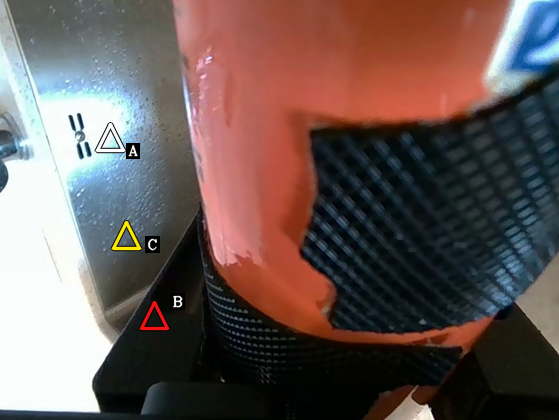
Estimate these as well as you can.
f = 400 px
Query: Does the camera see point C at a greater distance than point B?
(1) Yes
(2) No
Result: 1
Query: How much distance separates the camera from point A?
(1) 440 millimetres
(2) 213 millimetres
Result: 1
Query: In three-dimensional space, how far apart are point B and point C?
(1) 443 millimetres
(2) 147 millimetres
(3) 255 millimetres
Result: 1
